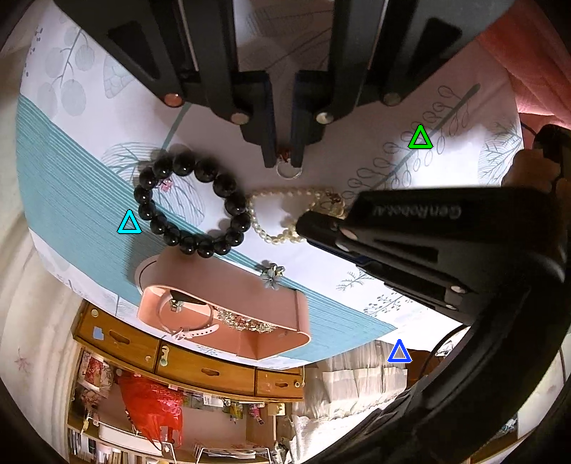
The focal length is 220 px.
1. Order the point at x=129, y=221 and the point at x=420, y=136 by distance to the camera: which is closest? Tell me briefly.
The point at x=420, y=136 is in front.
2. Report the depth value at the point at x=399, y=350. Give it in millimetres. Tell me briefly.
Its depth is about 1765 mm.
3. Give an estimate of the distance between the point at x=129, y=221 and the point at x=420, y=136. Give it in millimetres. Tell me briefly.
I'd say 241 mm.
